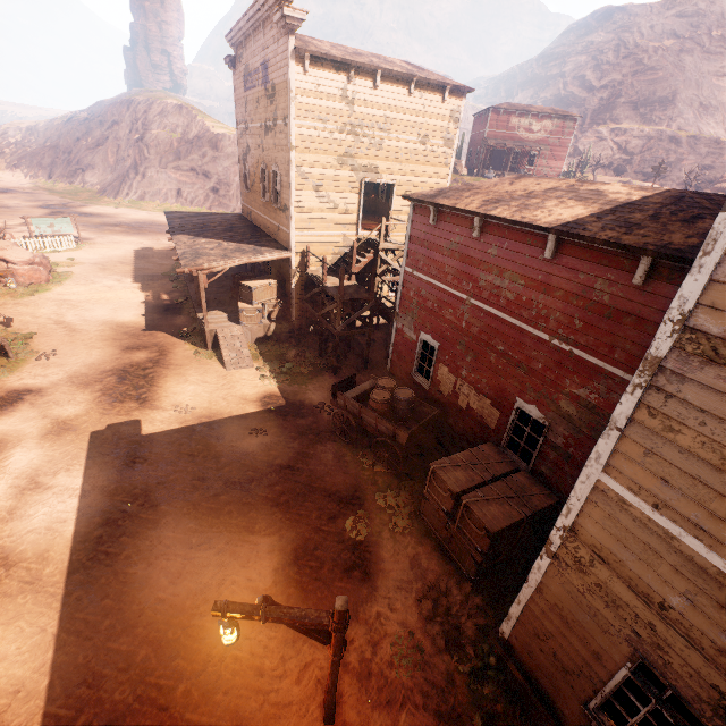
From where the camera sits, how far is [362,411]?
35.5ft

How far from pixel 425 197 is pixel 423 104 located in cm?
825

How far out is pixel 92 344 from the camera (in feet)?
51.4

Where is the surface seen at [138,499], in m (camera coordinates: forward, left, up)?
(9.20, 5.68, -3.46)

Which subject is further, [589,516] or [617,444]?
[589,516]

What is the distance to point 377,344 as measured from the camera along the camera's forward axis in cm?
1819

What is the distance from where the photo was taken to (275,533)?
8.71 metres

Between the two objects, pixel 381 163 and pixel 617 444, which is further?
pixel 381 163

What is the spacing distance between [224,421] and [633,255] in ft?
38.0

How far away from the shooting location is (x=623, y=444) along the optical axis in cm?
396

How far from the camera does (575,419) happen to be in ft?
24.7

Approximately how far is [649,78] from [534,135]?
35.5 m

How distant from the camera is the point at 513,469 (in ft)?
28.9

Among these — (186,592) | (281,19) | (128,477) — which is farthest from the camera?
(281,19)

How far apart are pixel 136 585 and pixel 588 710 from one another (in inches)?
316

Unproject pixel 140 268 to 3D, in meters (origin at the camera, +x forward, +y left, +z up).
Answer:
(25.41, 15.60, 6.63)

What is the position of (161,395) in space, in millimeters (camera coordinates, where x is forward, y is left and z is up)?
(13008, 7215, -1159)

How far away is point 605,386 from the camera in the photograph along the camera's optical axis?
6871 millimetres

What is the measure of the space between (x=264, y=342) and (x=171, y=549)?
1033 centimetres

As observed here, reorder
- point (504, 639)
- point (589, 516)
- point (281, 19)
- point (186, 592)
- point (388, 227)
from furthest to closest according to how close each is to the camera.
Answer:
point (388, 227), point (281, 19), point (186, 592), point (504, 639), point (589, 516)

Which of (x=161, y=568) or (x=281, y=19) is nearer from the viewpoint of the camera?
(x=161, y=568)

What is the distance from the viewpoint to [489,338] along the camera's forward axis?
9.23 m

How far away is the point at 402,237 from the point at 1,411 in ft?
55.3
